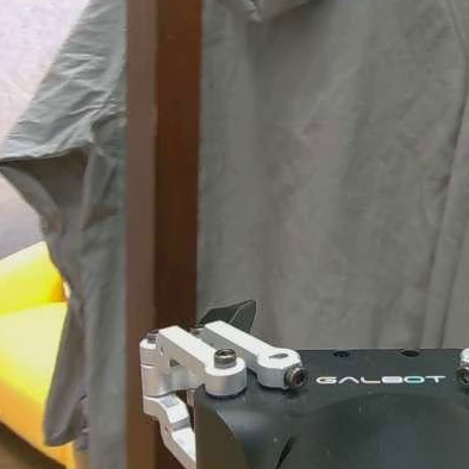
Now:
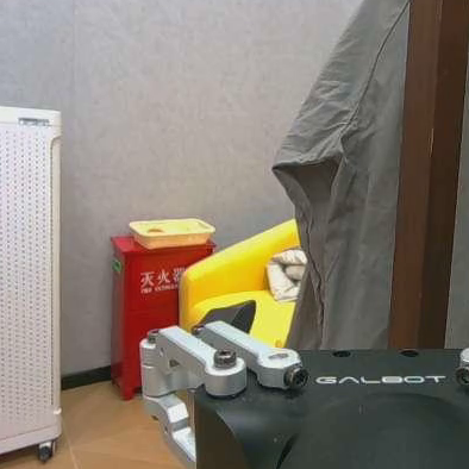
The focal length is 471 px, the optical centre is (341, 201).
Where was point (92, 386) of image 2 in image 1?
out of view
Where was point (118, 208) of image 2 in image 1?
out of view
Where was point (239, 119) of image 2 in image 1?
[19, 102]
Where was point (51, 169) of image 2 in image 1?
out of view
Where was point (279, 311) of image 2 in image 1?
hidden
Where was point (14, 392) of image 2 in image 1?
out of view
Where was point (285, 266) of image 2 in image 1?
hidden
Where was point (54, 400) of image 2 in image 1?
out of view
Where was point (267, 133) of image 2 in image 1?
hidden
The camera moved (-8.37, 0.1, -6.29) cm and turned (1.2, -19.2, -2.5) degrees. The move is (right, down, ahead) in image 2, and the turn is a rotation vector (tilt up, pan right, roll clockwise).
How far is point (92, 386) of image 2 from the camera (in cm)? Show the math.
Same point in image 1: out of view, so can't triangulate
Depth by eye: about 175.6 cm
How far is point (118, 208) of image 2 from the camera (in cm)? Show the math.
Same point in image 1: out of view, so can't triangulate
Depth by eye: about 172.2 cm
